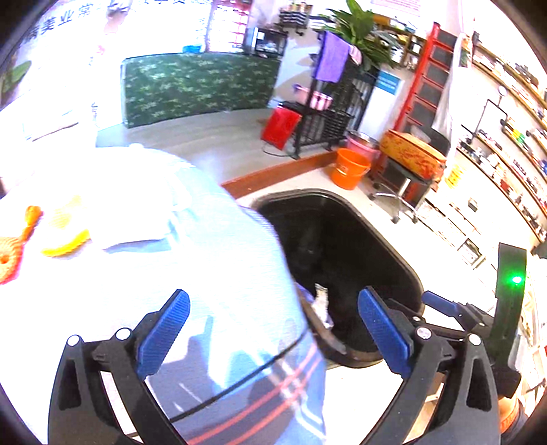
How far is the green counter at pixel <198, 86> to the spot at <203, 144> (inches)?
around 36.8 inches
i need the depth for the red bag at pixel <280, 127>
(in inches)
around 59.7 inches
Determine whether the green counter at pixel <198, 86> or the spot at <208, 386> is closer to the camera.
the spot at <208, 386>
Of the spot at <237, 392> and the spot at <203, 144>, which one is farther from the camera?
the spot at <203, 144>
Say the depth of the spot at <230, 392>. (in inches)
around 4.3 inches
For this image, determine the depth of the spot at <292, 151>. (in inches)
around 60.8 inches
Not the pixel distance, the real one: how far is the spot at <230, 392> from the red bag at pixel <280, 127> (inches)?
around 66.4 inches
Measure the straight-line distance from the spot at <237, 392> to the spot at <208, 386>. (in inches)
around 0.8 inches
